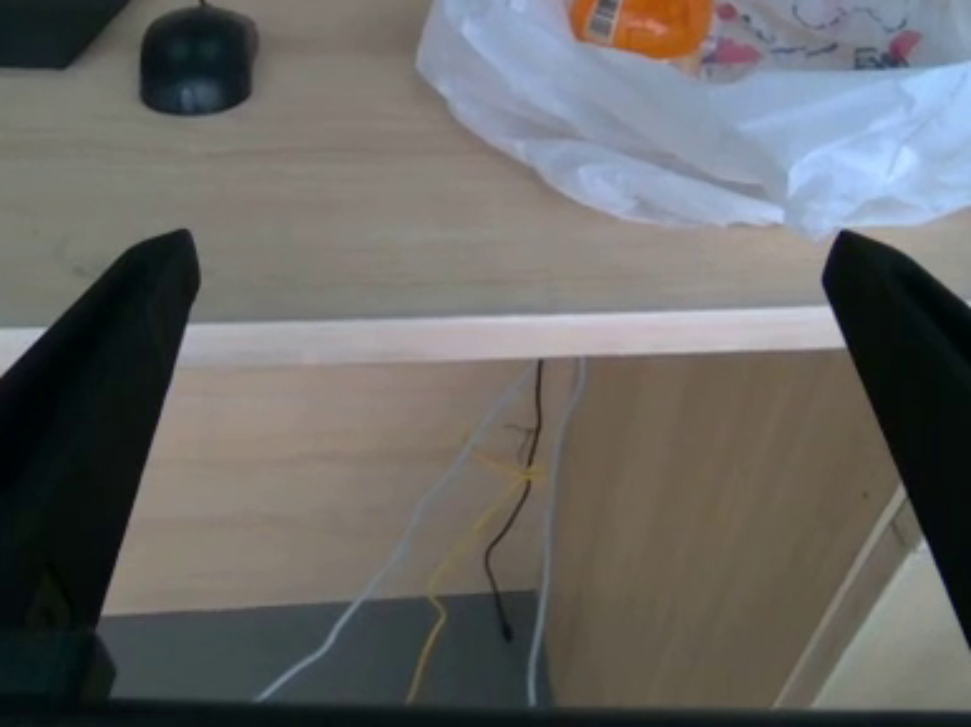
Of the two, the mouse and the bag at pixel 874,106, the farther is the mouse.
The mouse has a width of 0.05m.
Taking depth into account, the mouse at pixel 197,51 and the bag at pixel 874,106 are 0.29m apart.
